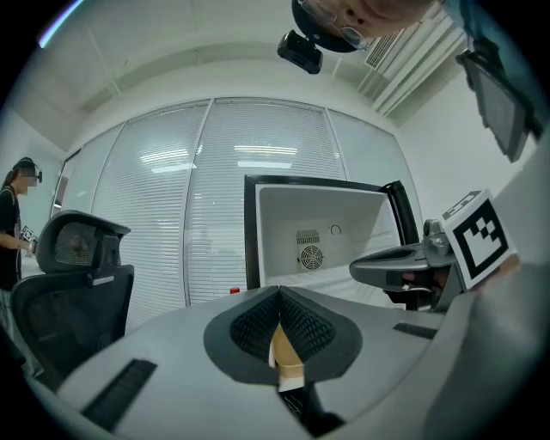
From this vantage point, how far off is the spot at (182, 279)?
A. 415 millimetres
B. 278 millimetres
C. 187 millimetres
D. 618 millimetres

D

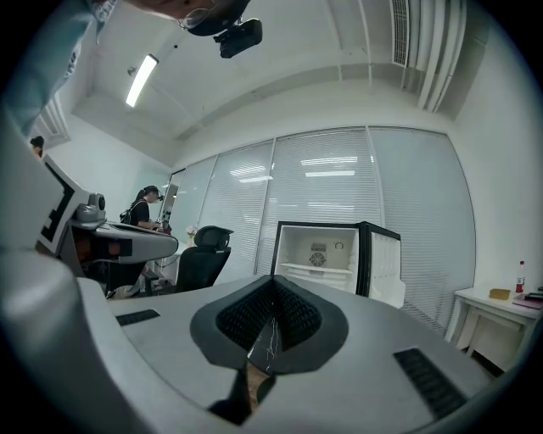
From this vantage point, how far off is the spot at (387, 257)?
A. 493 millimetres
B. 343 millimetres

A

